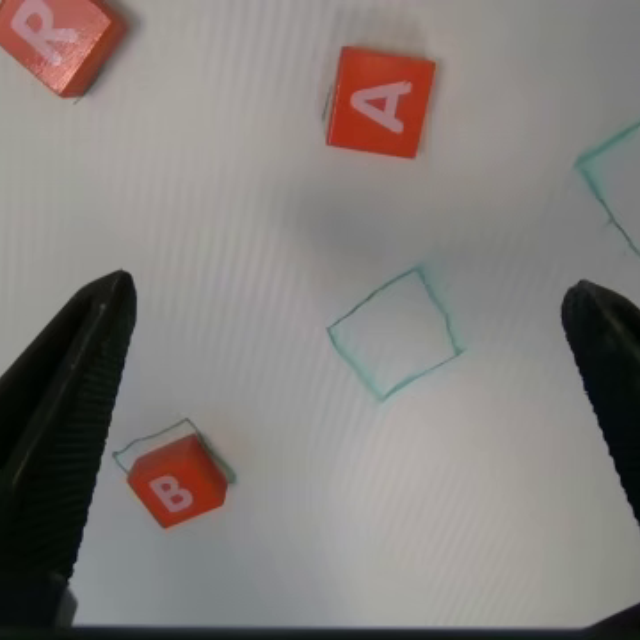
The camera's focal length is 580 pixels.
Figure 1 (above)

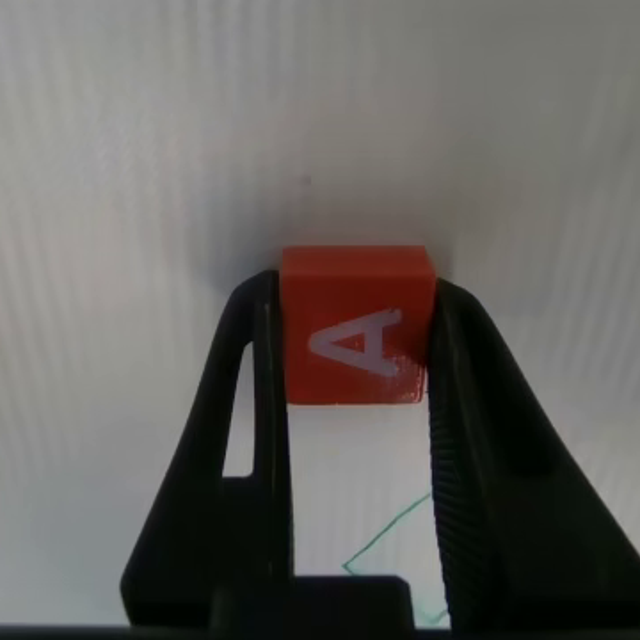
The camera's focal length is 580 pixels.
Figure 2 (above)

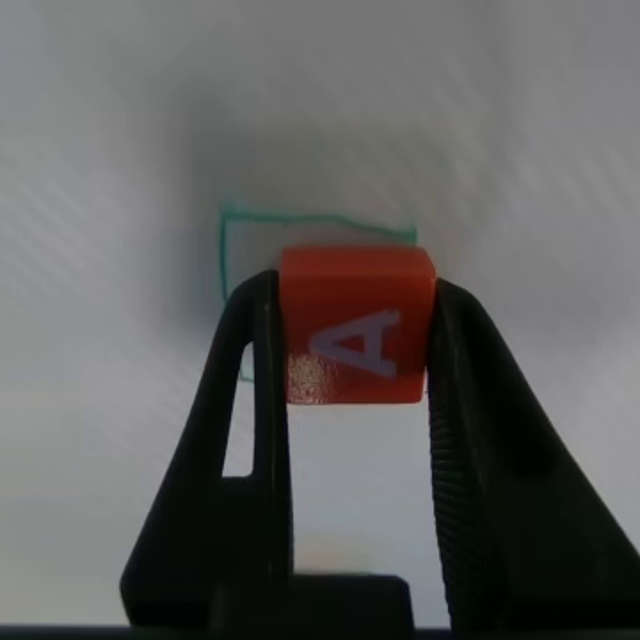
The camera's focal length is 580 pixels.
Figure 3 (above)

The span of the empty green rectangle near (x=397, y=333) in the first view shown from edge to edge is 4 cm.
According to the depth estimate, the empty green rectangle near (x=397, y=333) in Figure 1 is 22 cm from the camera.
